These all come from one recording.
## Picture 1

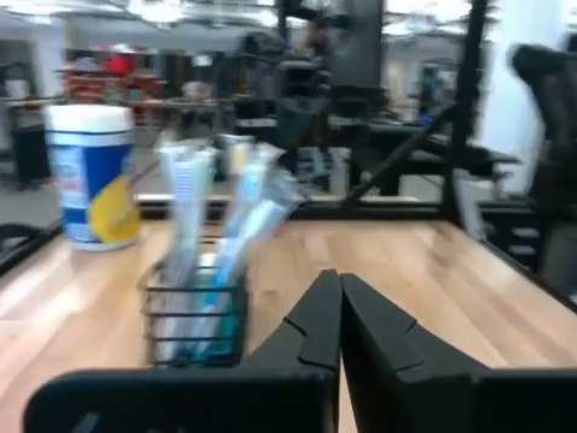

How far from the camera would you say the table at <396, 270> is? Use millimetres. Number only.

668

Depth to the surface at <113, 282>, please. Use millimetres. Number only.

610

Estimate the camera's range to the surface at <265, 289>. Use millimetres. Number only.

601

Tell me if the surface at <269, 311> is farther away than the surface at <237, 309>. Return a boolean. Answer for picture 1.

True

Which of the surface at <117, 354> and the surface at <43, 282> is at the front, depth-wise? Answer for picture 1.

surface at <117, 354>

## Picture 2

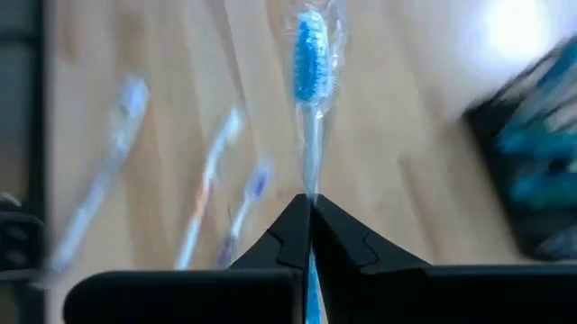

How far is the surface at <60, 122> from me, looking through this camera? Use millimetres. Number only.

282

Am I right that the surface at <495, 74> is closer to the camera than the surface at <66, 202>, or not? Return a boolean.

False

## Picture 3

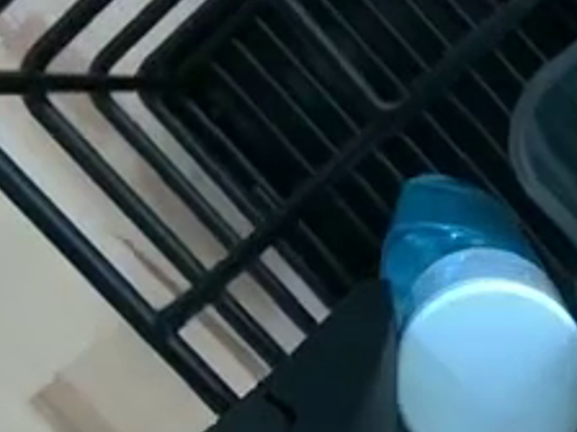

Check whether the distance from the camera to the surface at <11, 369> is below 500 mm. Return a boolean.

True

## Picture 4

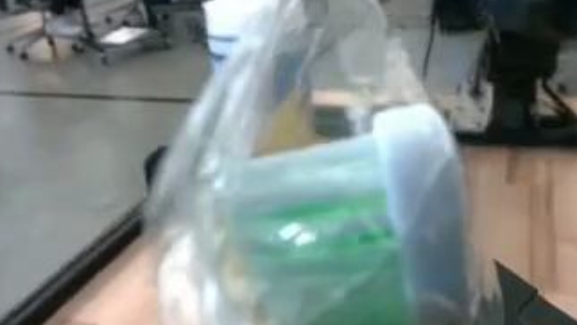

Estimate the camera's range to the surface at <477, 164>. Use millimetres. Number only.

751

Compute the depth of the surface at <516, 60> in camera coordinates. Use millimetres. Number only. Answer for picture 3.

191

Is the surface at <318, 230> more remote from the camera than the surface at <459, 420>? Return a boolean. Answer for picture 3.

True

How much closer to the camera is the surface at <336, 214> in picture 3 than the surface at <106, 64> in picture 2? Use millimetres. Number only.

105

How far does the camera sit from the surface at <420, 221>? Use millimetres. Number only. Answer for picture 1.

922

